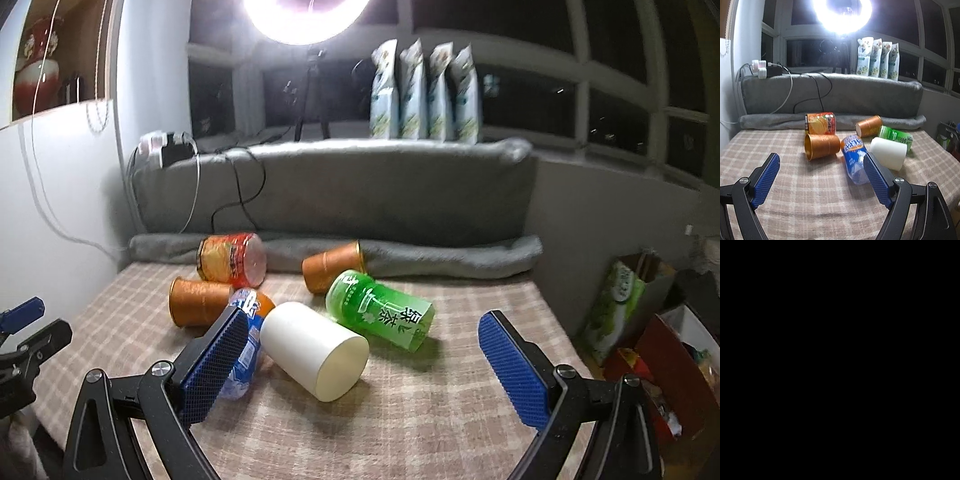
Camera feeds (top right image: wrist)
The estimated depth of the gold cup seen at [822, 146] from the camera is 0.30 m.
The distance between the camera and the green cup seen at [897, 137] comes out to 0.33 m.
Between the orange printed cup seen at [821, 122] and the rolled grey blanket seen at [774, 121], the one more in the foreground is the orange printed cup.
